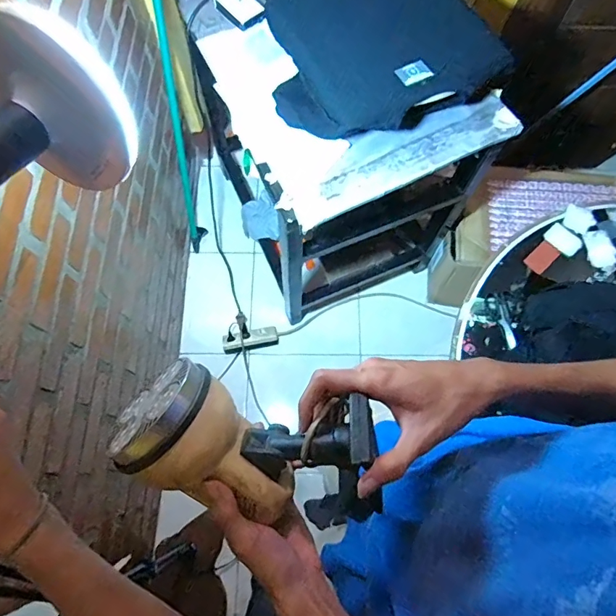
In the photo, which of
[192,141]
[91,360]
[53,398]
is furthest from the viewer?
[192,141]

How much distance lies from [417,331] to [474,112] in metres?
0.811

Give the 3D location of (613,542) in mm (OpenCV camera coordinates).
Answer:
(157, 120, 227)

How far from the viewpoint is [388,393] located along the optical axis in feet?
1.143

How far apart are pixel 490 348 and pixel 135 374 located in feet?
2.929

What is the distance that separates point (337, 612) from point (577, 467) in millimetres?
239

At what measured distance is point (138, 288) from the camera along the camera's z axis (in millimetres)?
1208

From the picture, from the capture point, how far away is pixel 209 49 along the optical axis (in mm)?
1042

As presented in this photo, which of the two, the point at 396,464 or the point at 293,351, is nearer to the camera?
the point at 396,464

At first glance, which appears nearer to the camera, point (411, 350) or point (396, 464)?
point (396, 464)

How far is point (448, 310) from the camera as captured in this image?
1.607 m

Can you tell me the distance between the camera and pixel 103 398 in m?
1.017

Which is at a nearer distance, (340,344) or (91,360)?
(91,360)

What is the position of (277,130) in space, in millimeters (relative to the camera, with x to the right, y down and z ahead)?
(-69, -398, 991)

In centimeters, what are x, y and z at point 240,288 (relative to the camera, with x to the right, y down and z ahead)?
(-24.9, -7.3, 162.0)

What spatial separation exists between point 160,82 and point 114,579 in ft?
4.475

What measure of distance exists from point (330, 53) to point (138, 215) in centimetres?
65.3

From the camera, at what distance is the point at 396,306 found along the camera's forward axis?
5.300 feet

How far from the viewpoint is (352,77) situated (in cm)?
94.7

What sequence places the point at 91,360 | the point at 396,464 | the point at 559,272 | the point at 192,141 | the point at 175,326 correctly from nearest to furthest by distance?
the point at 396,464
the point at 91,360
the point at 559,272
the point at 175,326
the point at 192,141

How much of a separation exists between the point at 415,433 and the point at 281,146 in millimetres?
792

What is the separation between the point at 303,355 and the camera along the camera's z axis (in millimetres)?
1584

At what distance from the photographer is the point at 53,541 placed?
35.8 centimetres
